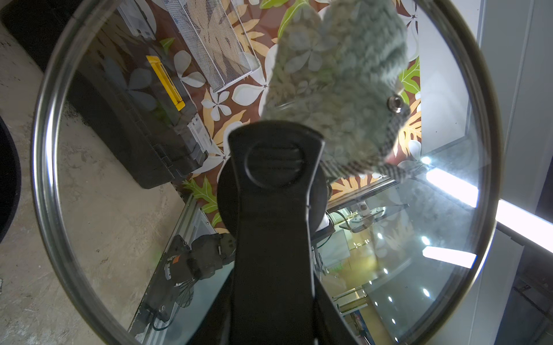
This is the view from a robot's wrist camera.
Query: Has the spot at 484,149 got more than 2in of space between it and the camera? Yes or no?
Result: yes
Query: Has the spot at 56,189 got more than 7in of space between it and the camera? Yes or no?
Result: no
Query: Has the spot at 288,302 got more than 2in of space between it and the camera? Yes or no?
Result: yes
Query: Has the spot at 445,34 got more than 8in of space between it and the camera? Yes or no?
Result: no
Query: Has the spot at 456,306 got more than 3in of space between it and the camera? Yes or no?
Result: yes
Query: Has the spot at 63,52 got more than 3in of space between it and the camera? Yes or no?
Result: yes
